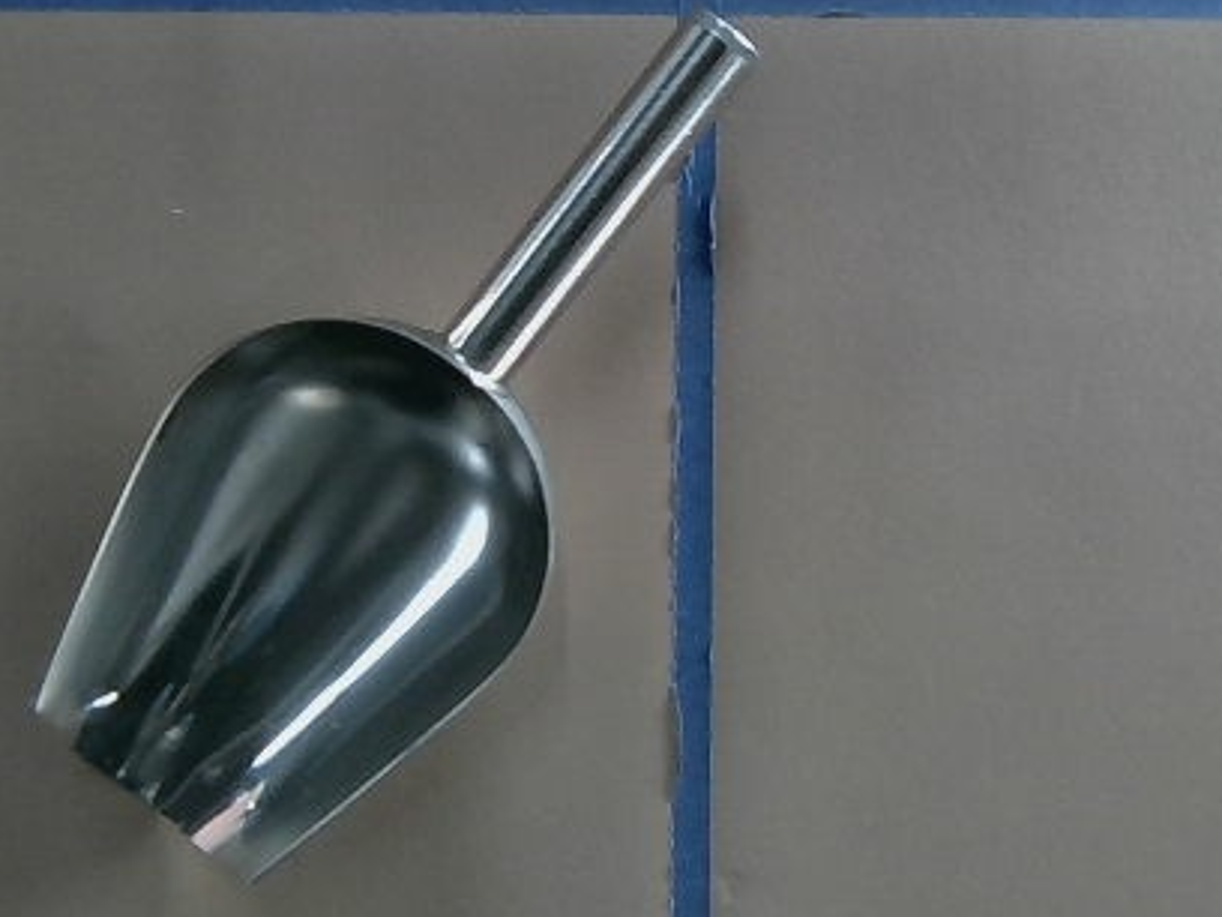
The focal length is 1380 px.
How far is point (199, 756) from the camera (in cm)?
33.8
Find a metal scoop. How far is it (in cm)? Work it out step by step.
Location: (321, 561)
Edges: (137, 793), (726, 26)
Size in pixels = sqrt((726 - 137)**2 + (793 - 26)**2) = 967 px
Physical size ~ 23.3 cm
Distance from the camera = focal length * physical size / size in pixels = 1380 * 23.3 / 967 = 33.3 cm
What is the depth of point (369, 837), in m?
0.361
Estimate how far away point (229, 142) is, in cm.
35.8
